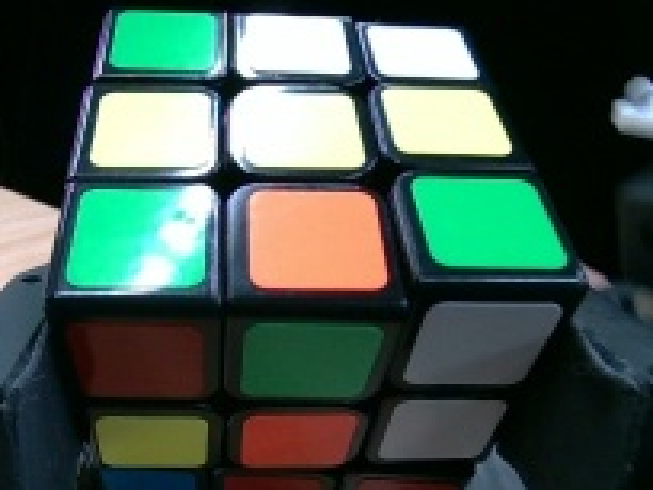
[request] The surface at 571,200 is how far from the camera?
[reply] 121.2 centimetres
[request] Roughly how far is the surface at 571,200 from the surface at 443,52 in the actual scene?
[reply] 116.3 centimetres
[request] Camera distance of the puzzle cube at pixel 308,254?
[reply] 8.2 centimetres
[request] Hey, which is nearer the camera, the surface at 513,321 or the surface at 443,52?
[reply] The surface at 513,321
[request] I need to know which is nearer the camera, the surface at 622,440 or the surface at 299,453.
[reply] The surface at 622,440
